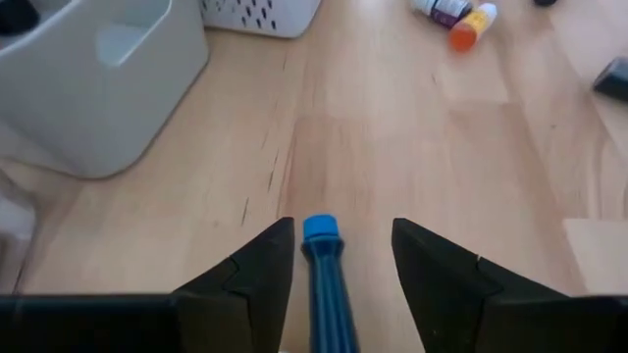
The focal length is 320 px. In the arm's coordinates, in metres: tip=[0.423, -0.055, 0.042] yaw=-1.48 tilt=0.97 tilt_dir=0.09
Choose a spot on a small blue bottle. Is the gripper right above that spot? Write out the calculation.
Small blue bottle: at (327, 275)
Going straight down, the gripper lands at: (341, 265)
Error right in the image ≈ -0.007 m
Error up in the image ≈ -0.005 m
Image right, in the arm's axes = (cos(yaw), sin(yaw)) = (cos(-1.48), sin(-1.48)) = (0.091, -0.996)
Image up, in the arm's axes = (-sin(yaw), cos(yaw)) = (0.996, 0.091)
Move = error right × image right + error up × image up = -0.007 × (0.091, -0.996) + (-0.005) × (0.996, 0.091) = (-0.006, 0.007) m
New position = tip + move = (0.423, -0.055) + (-0.006, 0.007) = (0.417, -0.048) m
Length of the move = √((-0.006)² + 0.007²) = 0.009 m
Lined up (within 0.02 m)? 0.009 < 0.02, so yes
